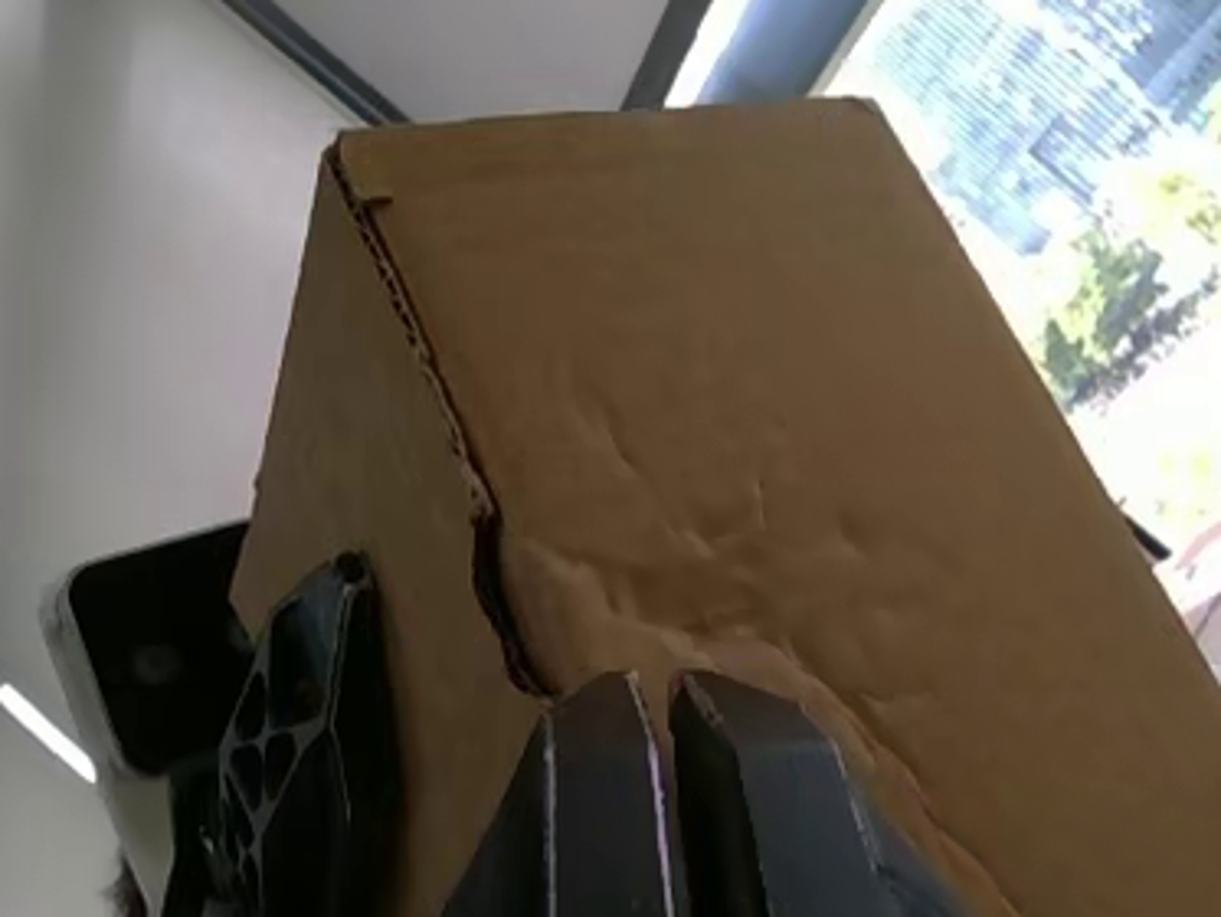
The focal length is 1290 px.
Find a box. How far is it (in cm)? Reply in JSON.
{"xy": [656, 391], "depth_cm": 12.6}
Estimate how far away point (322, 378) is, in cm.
13.7
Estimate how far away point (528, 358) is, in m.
0.122
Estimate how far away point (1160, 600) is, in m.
0.138
